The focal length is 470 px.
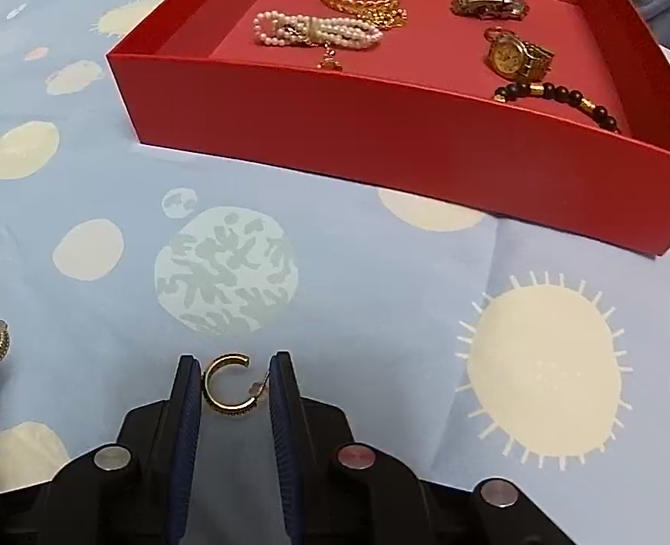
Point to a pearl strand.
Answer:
[313,29]

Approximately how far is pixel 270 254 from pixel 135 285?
49 millimetres

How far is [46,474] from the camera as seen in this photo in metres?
0.116

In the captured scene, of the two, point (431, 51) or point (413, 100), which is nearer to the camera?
point (413, 100)

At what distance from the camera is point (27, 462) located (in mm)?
117

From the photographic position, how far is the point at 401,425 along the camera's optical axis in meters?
0.134

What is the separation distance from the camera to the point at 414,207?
0.177 meters

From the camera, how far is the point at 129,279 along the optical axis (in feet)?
0.512

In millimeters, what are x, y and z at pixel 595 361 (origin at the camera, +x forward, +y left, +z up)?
(145, -92, -31)

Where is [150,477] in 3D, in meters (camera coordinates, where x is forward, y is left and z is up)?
(0.073, 0.030, -0.037)

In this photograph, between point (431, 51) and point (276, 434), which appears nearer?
point (276, 434)

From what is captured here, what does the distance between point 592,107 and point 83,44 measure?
0.305m

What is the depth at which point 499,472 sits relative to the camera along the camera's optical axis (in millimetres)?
127

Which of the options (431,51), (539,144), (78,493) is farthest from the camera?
(431,51)

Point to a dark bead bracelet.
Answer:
[559, 95]

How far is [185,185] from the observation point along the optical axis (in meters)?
0.181

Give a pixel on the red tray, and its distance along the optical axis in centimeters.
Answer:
(417,154), 16.2 centimeters

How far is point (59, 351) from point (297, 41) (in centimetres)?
20.0

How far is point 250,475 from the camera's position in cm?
12.4

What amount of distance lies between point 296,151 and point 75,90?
0.472 feet
